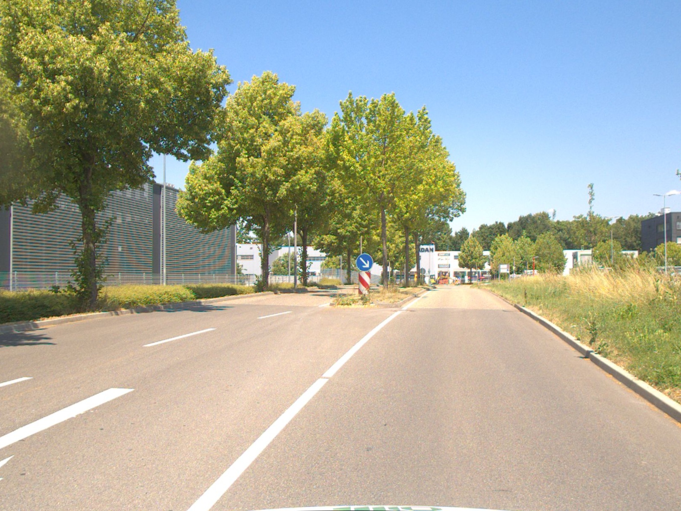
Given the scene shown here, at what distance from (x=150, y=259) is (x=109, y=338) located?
36699mm

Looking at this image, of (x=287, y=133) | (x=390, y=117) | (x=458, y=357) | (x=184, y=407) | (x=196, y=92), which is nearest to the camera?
(x=184, y=407)

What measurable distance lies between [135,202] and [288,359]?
38154 mm

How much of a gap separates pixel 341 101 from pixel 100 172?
12.4 meters

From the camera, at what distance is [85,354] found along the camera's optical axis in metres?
10.3

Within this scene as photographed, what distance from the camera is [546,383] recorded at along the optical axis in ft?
28.7

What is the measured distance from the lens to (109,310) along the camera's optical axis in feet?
57.0

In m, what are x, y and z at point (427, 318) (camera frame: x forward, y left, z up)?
(17.66, -2.25, -1.56)

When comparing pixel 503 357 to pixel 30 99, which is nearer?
pixel 503 357

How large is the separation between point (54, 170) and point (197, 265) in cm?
3933

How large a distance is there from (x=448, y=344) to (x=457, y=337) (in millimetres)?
1120

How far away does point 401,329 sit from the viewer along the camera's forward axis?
1464cm

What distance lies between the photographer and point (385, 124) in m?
29.3

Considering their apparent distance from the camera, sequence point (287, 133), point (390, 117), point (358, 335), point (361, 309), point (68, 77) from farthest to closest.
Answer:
point (287, 133) → point (390, 117) → point (361, 309) → point (68, 77) → point (358, 335)

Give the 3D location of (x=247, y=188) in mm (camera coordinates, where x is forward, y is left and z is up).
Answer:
(32354, 4344, 2976)

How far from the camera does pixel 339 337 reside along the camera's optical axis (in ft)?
41.7

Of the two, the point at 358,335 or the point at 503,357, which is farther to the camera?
the point at 358,335

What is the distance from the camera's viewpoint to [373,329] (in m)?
14.4

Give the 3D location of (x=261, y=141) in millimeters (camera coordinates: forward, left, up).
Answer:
(32230, 3688, 5110)

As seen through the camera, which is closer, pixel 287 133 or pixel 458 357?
pixel 458 357

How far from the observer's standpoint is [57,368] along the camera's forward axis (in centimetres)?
886

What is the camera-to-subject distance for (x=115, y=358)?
9.74 metres

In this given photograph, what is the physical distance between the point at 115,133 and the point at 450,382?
1294 centimetres
